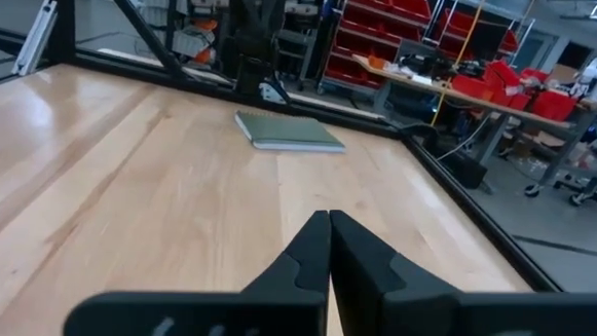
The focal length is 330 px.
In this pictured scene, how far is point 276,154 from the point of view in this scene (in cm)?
51.8

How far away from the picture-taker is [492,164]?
12.264 feet

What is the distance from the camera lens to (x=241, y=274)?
0.934 ft

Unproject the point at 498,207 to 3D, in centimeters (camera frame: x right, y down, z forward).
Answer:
(163.8, 31.9, 272.8)

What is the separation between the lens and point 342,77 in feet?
14.161

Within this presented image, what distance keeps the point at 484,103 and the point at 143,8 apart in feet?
8.532

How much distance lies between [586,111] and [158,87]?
11.060 ft

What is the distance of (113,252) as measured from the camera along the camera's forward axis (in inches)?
10.52

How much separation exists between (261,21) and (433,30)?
458.6 cm

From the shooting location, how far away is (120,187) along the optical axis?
342 millimetres

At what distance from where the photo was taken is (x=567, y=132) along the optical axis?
9.031 feet

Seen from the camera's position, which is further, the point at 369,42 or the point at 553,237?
the point at 369,42

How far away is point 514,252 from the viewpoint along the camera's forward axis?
0.418 m

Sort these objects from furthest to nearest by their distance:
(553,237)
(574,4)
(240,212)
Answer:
(574,4) > (553,237) > (240,212)

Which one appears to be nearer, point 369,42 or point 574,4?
point 369,42

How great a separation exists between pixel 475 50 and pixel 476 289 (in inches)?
165.69

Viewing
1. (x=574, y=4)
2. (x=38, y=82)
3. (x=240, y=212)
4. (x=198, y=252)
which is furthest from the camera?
(x=574, y=4)

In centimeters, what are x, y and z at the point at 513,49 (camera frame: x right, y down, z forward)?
(282.0, -155.3, 436.5)

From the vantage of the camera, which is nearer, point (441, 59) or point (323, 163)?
point (323, 163)

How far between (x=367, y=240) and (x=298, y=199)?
0.337 metres

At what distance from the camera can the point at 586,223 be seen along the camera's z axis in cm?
294.1

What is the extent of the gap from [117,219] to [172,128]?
0.221 metres

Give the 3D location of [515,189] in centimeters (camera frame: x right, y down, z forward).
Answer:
(209.5, 20.9, 322.4)
